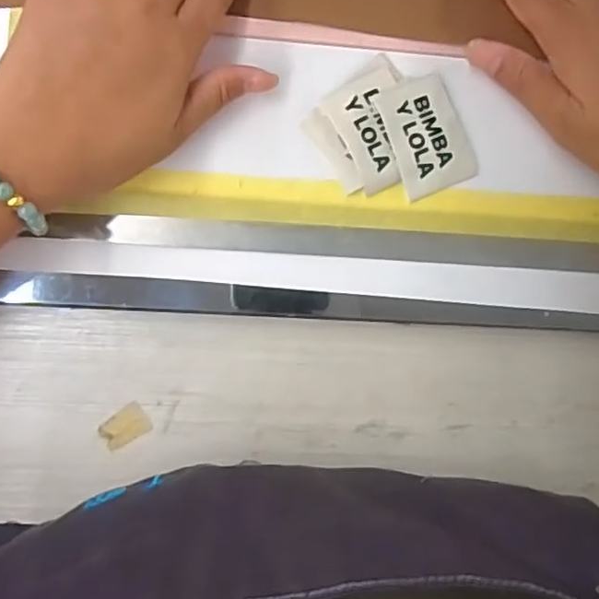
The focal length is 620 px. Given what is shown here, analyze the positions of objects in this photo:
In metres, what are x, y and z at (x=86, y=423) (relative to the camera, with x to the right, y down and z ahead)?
(-0.112, 0.064, 0.331)

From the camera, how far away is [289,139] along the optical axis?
318 millimetres

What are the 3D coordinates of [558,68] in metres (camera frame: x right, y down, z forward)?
(0.128, -0.114, 0.299)

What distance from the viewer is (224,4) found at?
11.56 inches

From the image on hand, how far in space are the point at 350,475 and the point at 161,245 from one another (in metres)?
0.145

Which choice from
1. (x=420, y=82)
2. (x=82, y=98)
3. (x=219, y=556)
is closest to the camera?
(x=219, y=556)

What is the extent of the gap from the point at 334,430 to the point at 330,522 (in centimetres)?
10.8

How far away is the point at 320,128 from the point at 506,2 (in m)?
0.116

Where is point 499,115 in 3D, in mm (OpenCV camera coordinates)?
(107, -99, 325)

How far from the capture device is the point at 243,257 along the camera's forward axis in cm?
32.3

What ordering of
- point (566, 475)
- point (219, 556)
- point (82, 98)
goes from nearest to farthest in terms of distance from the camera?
point (219, 556) < point (82, 98) < point (566, 475)

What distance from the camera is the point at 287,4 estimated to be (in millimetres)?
317

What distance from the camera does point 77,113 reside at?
0.260 m

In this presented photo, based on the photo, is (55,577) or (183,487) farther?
(183,487)

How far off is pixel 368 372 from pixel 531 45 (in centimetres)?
19.0

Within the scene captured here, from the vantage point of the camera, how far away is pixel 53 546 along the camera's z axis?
239 millimetres

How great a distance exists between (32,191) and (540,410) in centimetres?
28.6

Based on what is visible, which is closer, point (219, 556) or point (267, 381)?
point (219, 556)

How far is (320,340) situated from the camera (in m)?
0.342

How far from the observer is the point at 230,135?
0.315 m

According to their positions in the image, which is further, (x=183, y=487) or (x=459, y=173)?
(x=459, y=173)

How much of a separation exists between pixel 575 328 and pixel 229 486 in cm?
21.4

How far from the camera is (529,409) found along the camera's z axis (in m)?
0.351
